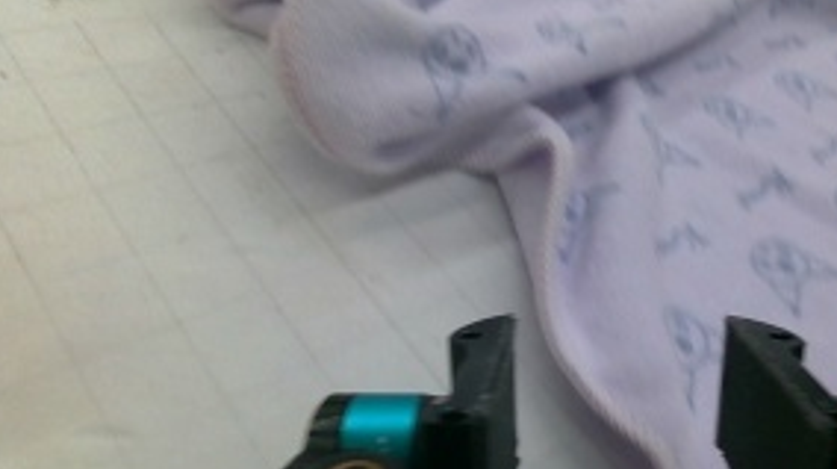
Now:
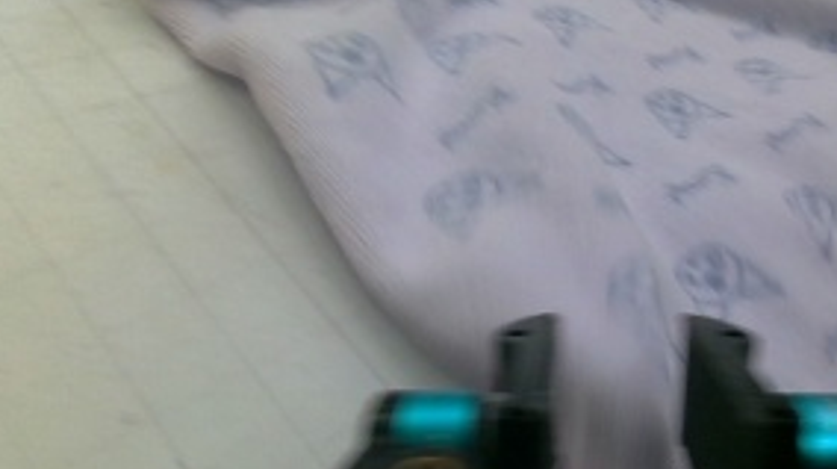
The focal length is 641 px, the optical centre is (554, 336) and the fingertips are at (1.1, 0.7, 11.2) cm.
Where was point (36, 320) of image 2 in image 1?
[167, 382]
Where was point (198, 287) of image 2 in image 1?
[319, 353]
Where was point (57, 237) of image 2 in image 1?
[183, 295]
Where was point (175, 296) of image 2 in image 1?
[297, 362]
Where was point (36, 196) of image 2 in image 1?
[162, 251]
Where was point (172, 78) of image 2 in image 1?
[282, 129]
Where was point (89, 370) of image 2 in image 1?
[219, 438]
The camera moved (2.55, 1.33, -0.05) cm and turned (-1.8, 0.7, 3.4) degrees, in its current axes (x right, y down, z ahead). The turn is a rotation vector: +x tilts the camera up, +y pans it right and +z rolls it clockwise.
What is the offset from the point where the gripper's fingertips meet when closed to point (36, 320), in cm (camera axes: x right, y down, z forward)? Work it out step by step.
In image 1: (167, 382)
Lens distortion: small
Corrected for the turn = (167, 382) rotated by (1.8, -0.7, -3.4) degrees = (160, 385)
Disparity in x = 160 - 36 = 124 px
Pixels from centre = 160 - 554 = -394 px
Depth = (focal length · move right - pixels from centre · move ahead) / disparity = (641 · 2.55 - (-394) · (-0.05)) / 124 = (1634.55 - 19.7) / 124 = 1614.85 / 124 = 13.0 cm
Right of the camera = (x - centre x) · depth / focal length = (36 - 554) · 13.0 / 641 = -10.5 cm
Down from the camera = (y - centre y) · depth / focal length = (320 - 336) · 13.0 / 641 = -0.3 cm
Offset = (right, down, depth) - fingertips = (-10.5, -0.3, 13.0) - (1.1, 0.7, 11.2) = (-11.6, -1.0, 1.8) cm
Between the fingers? no
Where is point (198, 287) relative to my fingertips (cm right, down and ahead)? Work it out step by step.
In image 1: (319, 353)
Lens distortion: small
Corrected for the turn = (319, 353) rotated by (1.8, -0.7, -3.4) degrees = (311, 347)
Disparity in x = 311 - 198 = 113 px
Pixels from centre = 311 - 554 = -243 px
Depth = (focal length · move right - pixels from centre · move ahead) / disparity = (641 · 2.55 - (-243) · (-0.05)) / 113 = (1634.55 - 12.15) / 113 = 1622.4 / 113 = 14.4 cm
Right of the camera = (x - centre x) · depth / focal length = (198 - 554) · 14.4 / 641 = -8.0 cm
Down from the camera = (y - centre y) · depth / focal length = (287 - 336) · 14.4 / 641 = -1.1 cm
Offset = (right, down, depth) - fingertips = (-8.0, -1.1, 14.4) - (1.1, 0.7, 11.2) = (-9.1, -1.8, 3.2) cm
Between the fingers? no
